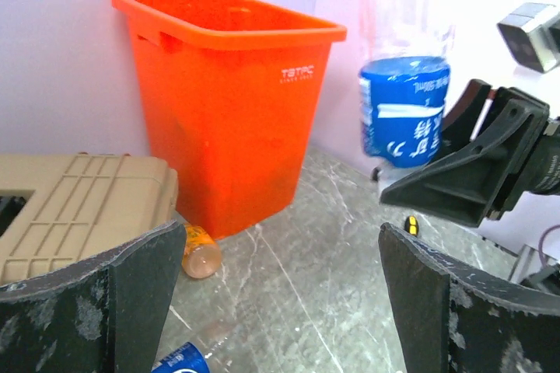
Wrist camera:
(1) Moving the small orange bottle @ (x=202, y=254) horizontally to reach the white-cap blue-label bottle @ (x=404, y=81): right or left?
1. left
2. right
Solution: 2
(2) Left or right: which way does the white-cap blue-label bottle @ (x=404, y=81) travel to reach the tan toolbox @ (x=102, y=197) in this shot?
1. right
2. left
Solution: 2
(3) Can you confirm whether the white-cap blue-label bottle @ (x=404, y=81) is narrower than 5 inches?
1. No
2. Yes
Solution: 2
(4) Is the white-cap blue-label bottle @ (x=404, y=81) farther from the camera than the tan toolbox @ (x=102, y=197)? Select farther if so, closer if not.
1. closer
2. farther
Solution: 1
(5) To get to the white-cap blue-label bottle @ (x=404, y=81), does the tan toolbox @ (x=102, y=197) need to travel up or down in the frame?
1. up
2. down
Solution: 1
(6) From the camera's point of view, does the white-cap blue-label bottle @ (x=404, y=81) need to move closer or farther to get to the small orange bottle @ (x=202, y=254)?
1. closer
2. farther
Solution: 2
